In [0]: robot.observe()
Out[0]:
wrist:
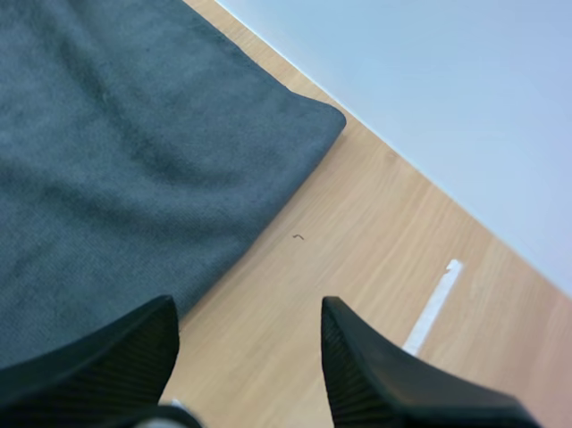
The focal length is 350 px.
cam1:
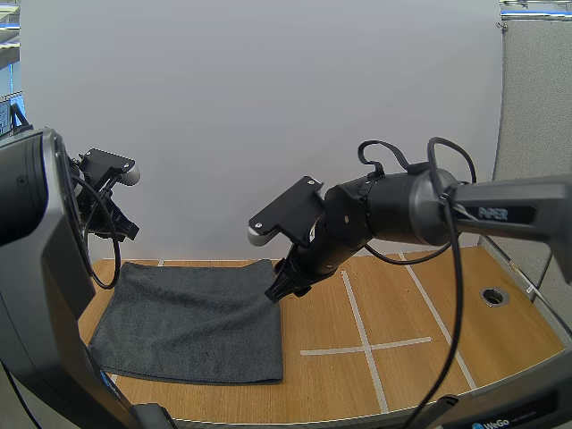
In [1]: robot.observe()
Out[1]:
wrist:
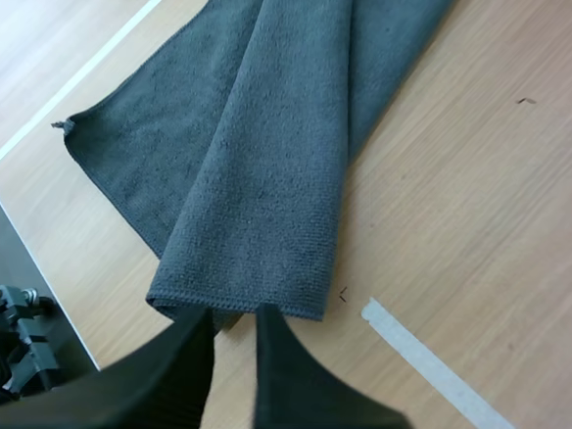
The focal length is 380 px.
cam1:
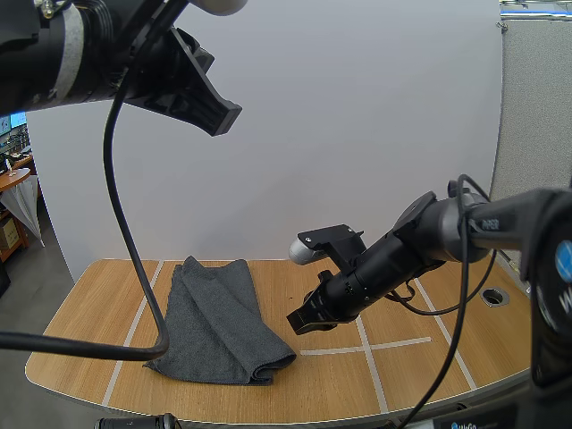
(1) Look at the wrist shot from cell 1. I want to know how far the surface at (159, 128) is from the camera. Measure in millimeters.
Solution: ~287mm
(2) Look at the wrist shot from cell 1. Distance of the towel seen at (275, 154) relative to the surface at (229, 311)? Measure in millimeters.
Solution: ~95mm
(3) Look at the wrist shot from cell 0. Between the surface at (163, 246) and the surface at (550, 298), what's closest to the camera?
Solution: the surface at (163, 246)
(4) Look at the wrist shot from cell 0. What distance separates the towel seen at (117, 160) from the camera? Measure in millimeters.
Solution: ~270mm
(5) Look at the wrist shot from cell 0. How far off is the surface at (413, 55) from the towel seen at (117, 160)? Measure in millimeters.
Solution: ~252mm
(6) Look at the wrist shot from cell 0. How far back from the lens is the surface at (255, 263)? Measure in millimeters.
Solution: ~278mm
